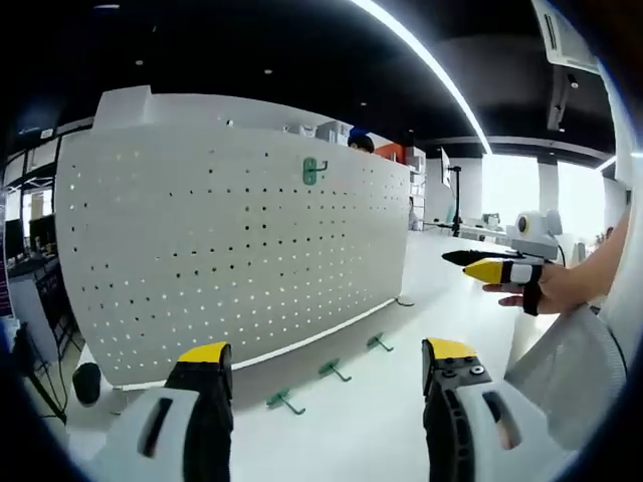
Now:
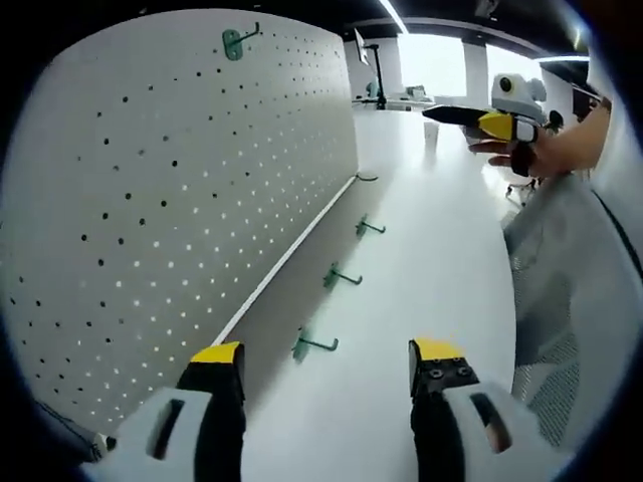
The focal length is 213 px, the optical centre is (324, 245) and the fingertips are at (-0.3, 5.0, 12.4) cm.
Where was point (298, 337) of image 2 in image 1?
[277, 393]
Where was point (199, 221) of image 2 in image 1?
[250, 288]
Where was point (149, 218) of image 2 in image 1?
[218, 270]
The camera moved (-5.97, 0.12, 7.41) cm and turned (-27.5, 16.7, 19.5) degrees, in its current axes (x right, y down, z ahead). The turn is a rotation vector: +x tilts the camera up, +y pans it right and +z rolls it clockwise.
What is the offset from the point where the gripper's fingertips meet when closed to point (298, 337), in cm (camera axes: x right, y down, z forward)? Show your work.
Match in image 1: (277, 393)
Lens distortion: too large to triangulate
Estimated depth: about 21.6 cm
Right of the camera: about -2.9 cm
Down from the camera: about 10.0 cm
From the fingertips = (right, down, depth) - fingertips = (-2.9, 10.0, 21.6) - (-0.3, 5.0, 12.4) = (-2.6, 5.0, 9.2) cm
Is that point where the fingertips would close? no
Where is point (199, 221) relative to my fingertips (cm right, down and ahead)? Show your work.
Match in image 1: (250, 288)
Lens distortion: too large to triangulate
Estimated depth: about 18.3 cm
Right of the camera: about -12.4 cm
Down from the camera: about -2.4 cm
From the fingertips = (right, down, depth) - fingertips = (-12.4, -2.4, 18.3) - (-0.3, 5.0, 12.4) = (-12.1, -7.4, 5.9) cm
Is that point where the fingertips would close? no
